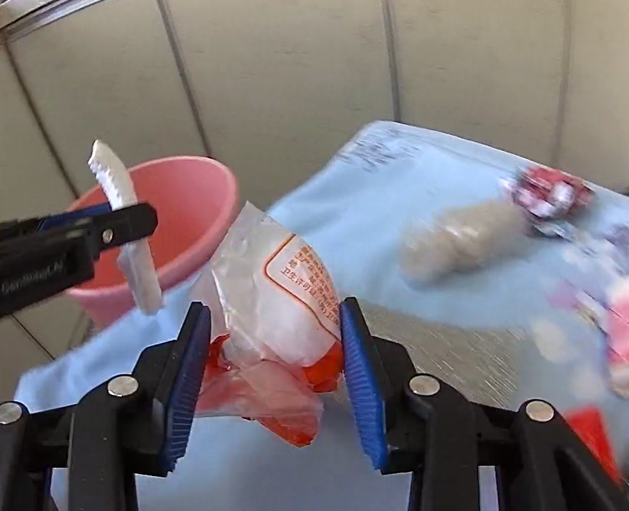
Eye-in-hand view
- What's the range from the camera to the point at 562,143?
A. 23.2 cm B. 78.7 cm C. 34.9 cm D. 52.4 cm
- B. 78.7 cm
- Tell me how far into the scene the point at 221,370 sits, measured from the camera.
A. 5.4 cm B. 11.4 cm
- B. 11.4 cm
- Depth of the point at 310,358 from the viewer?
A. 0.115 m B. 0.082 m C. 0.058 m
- A. 0.115 m
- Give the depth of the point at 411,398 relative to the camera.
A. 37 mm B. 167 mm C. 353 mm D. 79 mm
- D. 79 mm
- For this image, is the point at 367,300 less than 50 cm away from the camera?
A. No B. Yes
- B. Yes
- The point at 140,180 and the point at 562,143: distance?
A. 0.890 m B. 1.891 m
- A. 0.890 m
